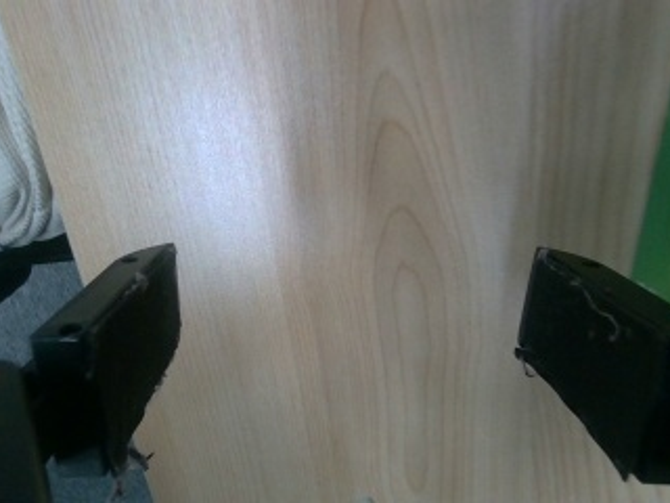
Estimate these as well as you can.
Input: Say which is more distant from the camera: the point at (x=250, y=130) or the point at (x=107, y=313).
(A) the point at (x=107, y=313) (B) the point at (x=250, y=130)
Output: (B)
Input: What is the depth value of the point at (x=610, y=107)?
(A) 15 cm (B) 29 cm
Output: (A)
Input: Camera-to-point at (x=415, y=252) range?
(A) 17 cm (B) 8 cm
Output: (A)
Input: Looking at this photo, what's the depth of the point at (x=306, y=223)?
(A) 10 cm (B) 27 cm (C) 16 cm
Output: (C)
